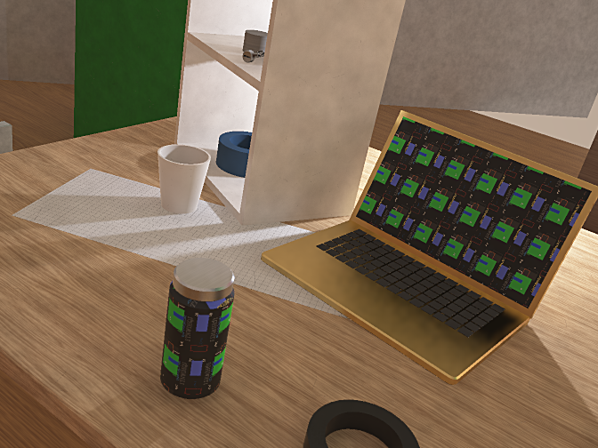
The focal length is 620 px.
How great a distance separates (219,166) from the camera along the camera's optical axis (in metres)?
1.14

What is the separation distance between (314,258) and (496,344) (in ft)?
0.90

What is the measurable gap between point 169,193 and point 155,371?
372mm

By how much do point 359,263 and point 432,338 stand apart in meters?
0.18

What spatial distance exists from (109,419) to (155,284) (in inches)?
9.37

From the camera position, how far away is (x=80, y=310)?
0.72m

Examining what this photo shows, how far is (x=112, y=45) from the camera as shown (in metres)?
2.73

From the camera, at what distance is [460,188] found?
94.7 cm

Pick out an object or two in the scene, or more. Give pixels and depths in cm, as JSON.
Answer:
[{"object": "laptop", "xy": [443, 246], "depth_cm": 95.1}, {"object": "jar", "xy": [197, 327], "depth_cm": 57.8}, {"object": "cylinder", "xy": [254, 40], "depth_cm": 102.6}, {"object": "cup", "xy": [181, 177], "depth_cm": 94.0}]

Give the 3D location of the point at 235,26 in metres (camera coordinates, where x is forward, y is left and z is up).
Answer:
(1.150, 0.120, 0.371)

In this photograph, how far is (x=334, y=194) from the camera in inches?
41.22

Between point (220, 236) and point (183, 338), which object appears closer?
point (183, 338)

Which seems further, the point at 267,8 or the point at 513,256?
the point at 267,8

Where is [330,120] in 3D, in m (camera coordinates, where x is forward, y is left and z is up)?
(0.968, -0.049, 0.163)

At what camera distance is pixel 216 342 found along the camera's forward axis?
59.8 centimetres

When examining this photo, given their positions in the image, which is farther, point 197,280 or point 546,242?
point 546,242

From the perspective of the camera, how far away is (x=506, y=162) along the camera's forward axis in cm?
91.3

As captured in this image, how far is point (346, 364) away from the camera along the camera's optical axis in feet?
2.37
